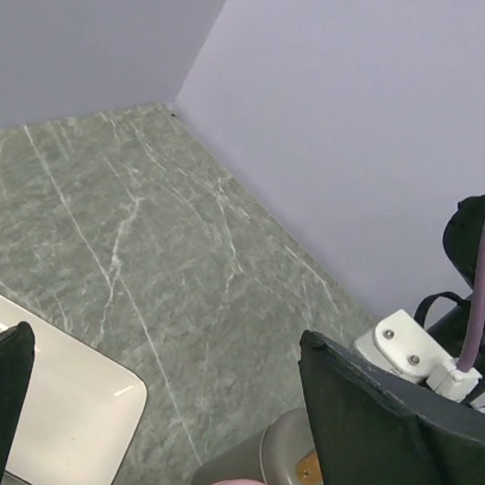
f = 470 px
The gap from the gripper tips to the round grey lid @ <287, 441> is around 28.6 cm.
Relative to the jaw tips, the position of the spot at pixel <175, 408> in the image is lower.
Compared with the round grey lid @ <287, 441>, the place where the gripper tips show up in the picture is higher.
